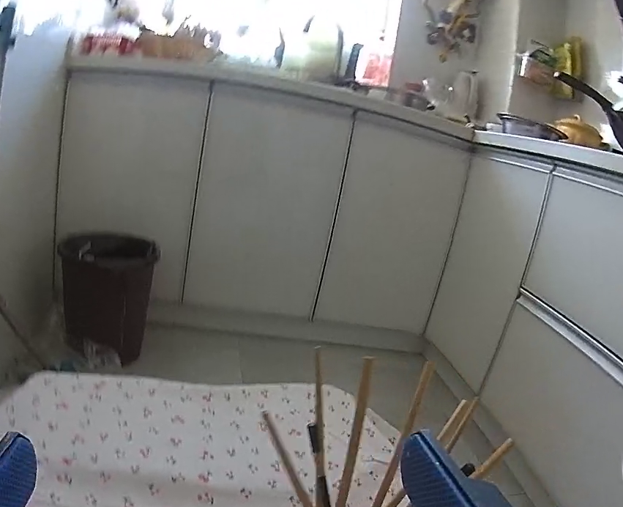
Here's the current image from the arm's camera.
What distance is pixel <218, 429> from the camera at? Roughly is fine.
0.53 m
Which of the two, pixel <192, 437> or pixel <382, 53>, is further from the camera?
pixel <382, 53>
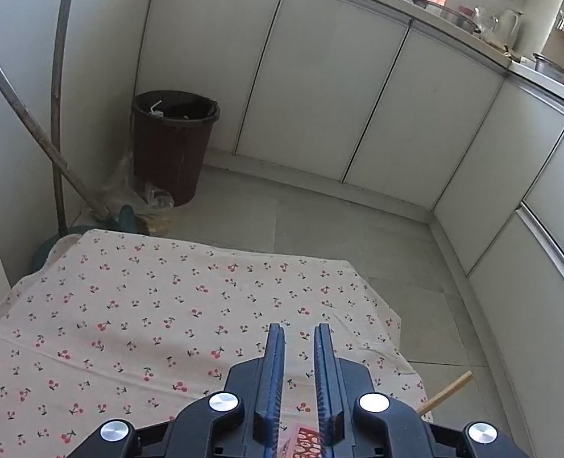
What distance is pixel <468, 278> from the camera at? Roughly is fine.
1.03 m
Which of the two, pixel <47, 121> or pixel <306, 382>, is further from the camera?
pixel <47, 121>
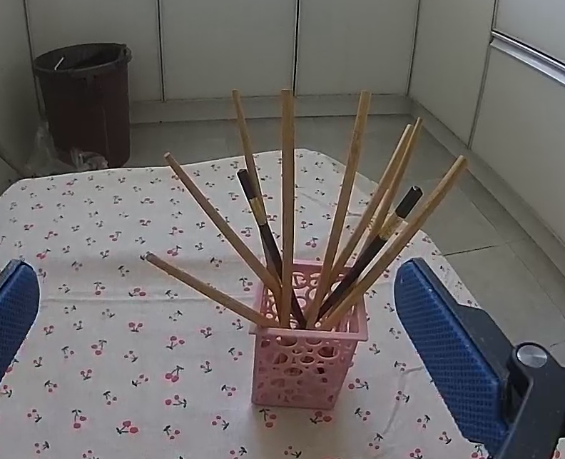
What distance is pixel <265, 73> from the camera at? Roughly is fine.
1.28 m
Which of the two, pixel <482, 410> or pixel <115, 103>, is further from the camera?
pixel <115, 103>
